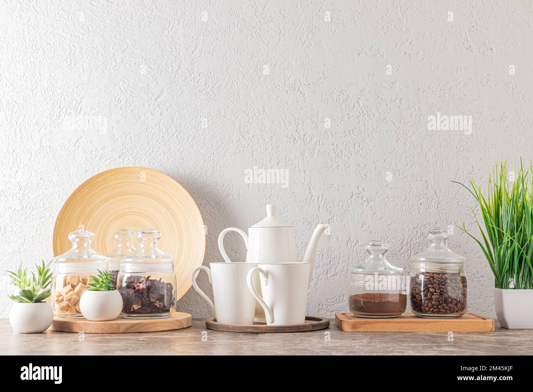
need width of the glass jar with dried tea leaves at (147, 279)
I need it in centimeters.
10.1 cm, roughly.
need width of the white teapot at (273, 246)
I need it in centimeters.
20.7 cm, roughly.
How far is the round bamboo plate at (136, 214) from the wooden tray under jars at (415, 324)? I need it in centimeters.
roughly 58.1 cm
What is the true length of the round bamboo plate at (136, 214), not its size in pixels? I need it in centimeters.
Maybe 27.8 cm.
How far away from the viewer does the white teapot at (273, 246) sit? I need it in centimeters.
139.7 cm.
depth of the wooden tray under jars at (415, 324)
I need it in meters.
About 1.336 m.
